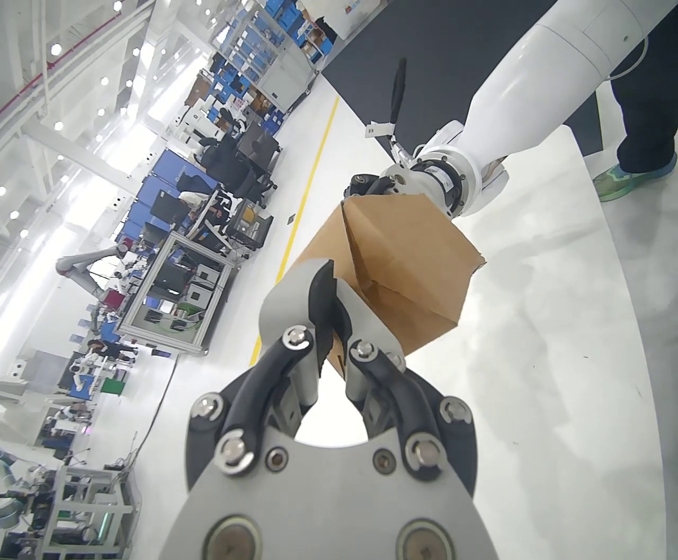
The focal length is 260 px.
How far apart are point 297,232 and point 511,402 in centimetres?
239.8

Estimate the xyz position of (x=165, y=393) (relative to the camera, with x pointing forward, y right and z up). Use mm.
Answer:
(3353, -2249, -1512)

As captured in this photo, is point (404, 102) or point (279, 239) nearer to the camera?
point (404, 102)

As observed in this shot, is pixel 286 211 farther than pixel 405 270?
Yes

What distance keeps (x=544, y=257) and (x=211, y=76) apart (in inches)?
289.82

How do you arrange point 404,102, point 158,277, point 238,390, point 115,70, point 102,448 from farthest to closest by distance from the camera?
point 115,70
point 102,448
point 158,277
point 404,102
point 238,390

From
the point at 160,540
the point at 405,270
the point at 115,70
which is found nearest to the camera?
the point at 405,270

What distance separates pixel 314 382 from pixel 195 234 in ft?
11.629

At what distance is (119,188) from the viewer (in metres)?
5.337

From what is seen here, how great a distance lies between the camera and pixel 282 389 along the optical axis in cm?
8.0

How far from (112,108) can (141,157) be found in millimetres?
1457

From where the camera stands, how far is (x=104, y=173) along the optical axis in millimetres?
5211

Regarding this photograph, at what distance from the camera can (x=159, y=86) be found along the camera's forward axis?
5709 mm

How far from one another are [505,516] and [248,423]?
0.374m

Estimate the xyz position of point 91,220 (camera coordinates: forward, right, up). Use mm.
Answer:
(5508, -5481, 1422)

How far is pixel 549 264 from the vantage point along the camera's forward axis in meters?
0.339

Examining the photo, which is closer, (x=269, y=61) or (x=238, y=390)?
(x=238, y=390)

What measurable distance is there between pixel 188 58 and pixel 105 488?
8.526 meters

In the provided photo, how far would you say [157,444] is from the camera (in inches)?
111.48

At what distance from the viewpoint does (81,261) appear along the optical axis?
8.350 feet

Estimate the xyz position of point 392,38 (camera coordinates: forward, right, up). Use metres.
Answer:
(0.757, 0.198, 0.775)

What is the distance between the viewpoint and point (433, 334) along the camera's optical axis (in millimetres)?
131

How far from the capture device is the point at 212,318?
3243 millimetres
